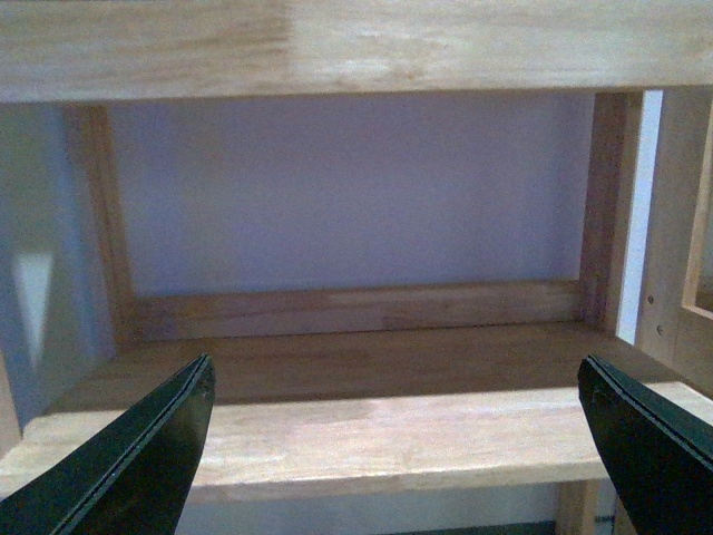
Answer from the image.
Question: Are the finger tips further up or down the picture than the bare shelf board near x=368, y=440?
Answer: In the picture, the finger tips appear further up.

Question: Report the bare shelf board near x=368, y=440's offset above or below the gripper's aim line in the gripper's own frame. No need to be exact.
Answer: Target offset 240 mm down.

